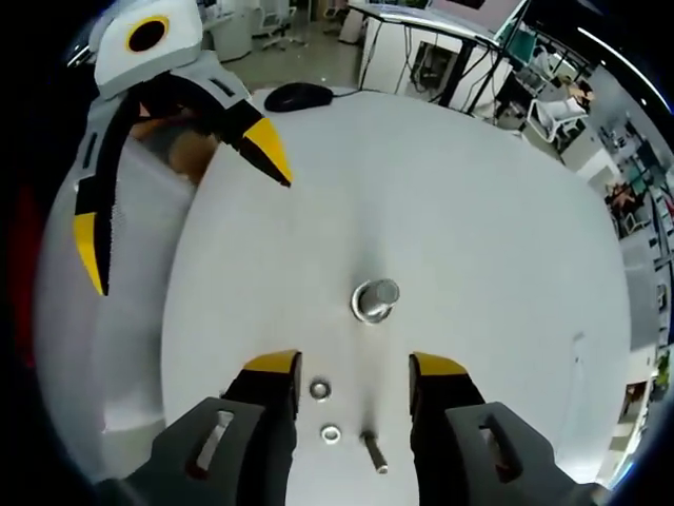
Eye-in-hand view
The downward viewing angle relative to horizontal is 69 degrees.
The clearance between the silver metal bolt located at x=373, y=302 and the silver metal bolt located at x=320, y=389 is 0.063 m.
